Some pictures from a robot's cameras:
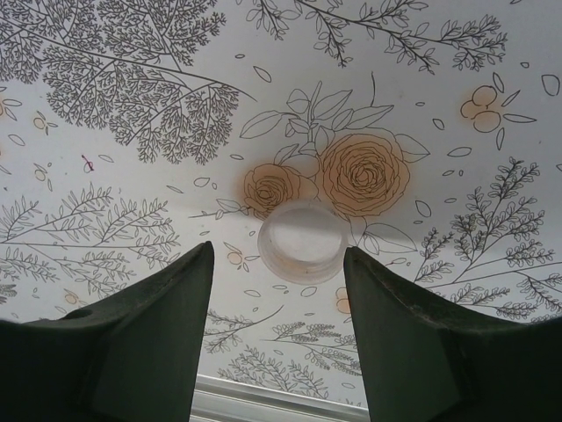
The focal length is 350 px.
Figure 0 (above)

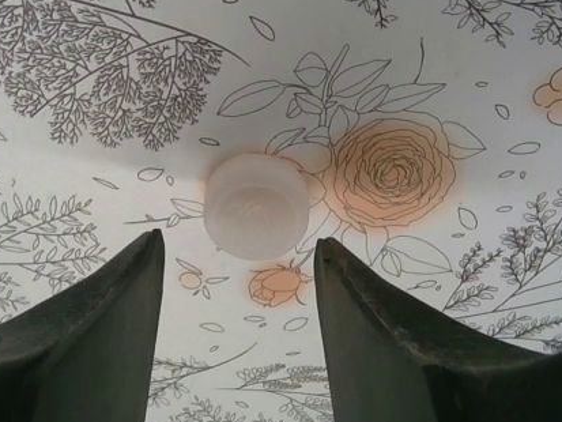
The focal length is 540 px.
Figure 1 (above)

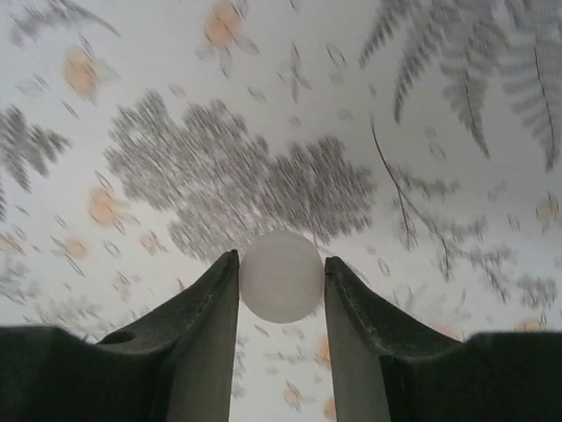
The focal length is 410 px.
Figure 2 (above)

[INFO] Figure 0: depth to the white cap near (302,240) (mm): 169
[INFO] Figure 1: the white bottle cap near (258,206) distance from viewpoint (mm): 159
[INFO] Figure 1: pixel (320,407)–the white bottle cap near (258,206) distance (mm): 109
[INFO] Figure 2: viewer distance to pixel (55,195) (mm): 189
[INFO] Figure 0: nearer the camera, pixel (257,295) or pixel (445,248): pixel (445,248)
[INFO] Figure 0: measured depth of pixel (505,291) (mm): 162
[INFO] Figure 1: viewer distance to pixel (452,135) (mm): 160
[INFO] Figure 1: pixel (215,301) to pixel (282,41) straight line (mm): 97
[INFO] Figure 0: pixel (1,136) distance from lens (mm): 172
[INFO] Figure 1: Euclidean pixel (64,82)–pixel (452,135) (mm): 114
